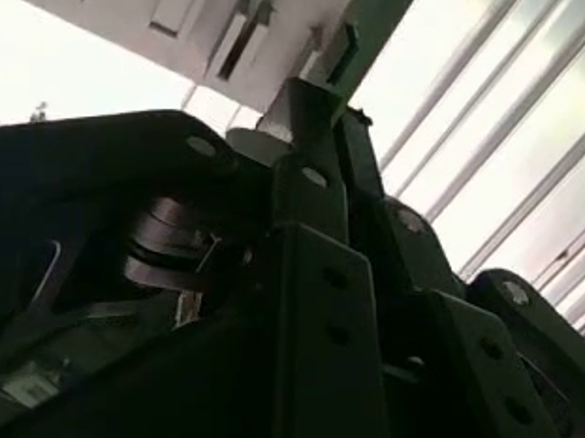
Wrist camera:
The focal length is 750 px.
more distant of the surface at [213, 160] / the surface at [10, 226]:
surface at [213, 160]
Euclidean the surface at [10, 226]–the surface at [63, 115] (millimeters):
300
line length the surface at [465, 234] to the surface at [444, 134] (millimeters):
63
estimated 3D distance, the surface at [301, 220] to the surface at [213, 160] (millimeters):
17
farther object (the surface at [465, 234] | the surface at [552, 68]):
surface at [465, 234]
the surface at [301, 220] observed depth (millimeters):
109
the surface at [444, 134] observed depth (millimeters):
369
